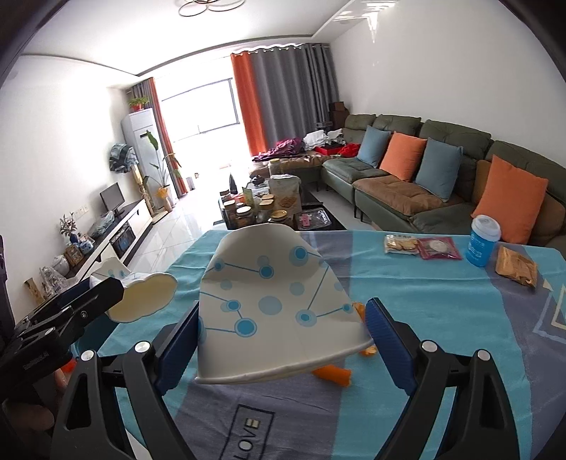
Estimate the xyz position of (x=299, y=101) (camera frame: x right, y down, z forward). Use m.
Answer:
(0.244, -2.475, 3.135)

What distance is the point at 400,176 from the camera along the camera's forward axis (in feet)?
5.08

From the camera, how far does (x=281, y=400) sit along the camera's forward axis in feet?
0.59

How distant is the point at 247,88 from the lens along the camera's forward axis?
2.88m

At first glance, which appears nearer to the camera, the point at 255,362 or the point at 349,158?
the point at 255,362

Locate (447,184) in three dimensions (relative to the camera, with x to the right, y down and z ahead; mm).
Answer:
(1071, -405, 1096)

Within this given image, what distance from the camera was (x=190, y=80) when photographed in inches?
116.50

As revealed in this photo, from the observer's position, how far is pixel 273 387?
193mm

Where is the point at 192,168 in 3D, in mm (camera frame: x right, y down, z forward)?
(-1999, -1660, 4181)

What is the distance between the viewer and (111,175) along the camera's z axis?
85.94 inches

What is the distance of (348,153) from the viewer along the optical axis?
90.69 inches

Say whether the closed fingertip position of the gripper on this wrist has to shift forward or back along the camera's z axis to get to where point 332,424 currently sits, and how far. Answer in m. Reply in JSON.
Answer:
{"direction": "forward", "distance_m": 0.020}

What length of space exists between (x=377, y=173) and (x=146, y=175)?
315.2 cm

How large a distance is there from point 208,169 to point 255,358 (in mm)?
5057

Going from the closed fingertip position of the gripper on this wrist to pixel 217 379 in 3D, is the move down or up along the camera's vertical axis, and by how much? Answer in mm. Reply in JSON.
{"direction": "down", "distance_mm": 19}

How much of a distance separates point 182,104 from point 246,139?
192.4cm

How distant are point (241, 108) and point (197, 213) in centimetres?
194.5

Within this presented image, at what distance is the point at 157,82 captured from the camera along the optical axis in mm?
2582

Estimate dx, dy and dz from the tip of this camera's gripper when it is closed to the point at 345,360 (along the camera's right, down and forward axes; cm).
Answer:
(6.5, 9.0, 8.0)

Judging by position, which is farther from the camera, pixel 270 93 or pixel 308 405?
pixel 270 93

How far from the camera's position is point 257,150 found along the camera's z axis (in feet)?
11.53

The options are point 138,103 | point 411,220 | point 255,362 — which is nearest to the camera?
point 255,362

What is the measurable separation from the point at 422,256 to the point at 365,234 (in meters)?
0.12

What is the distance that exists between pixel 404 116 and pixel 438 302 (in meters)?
2.25

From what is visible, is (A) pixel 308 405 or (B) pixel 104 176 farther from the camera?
(B) pixel 104 176

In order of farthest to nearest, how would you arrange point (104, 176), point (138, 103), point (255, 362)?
1. point (138, 103)
2. point (104, 176)
3. point (255, 362)

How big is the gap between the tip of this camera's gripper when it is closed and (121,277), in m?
0.15
